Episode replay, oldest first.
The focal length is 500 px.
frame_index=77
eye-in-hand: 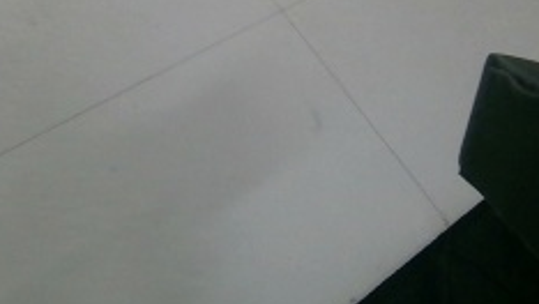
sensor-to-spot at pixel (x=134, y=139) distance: 177 mm.
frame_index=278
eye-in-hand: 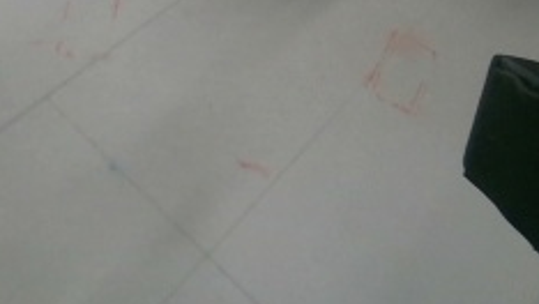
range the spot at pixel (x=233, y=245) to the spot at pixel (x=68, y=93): 92 mm.
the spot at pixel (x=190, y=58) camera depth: 224 mm.
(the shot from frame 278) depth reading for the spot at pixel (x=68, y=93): 199 mm.
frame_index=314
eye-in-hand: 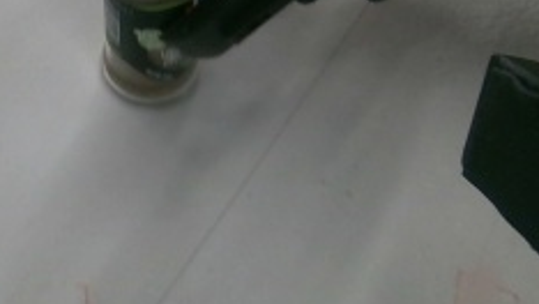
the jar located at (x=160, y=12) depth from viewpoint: 153 mm.
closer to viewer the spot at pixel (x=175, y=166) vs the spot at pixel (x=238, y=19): The spot at pixel (x=238, y=19).
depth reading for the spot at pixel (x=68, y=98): 196 mm.
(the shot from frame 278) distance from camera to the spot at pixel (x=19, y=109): 190 mm.
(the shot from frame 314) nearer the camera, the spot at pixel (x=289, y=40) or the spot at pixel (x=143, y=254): The spot at pixel (x=143, y=254).
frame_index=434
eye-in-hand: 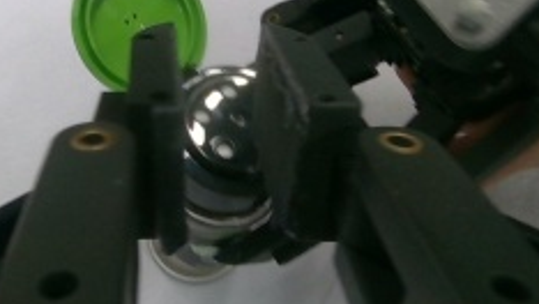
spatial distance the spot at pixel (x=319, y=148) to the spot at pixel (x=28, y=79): 203 mm.
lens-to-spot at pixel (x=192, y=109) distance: 135 mm.
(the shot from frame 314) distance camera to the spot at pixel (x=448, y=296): 205 mm.
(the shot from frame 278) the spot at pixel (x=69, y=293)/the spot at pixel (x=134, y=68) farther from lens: The spot at pixel (x=134, y=68).
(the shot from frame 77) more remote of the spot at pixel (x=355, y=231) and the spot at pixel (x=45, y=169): The spot at pixel (x=355, y=231).
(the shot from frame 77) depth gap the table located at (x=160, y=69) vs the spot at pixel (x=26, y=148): 25 mm.
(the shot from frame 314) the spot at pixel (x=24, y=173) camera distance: 179 mm.
